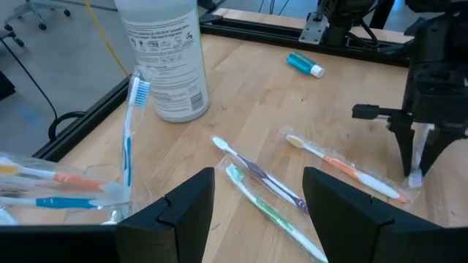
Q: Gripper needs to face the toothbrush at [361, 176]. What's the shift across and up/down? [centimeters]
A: right by 17.0 cm, then down by 11.8 cm
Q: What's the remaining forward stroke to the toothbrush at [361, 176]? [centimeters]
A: 20.2 cm
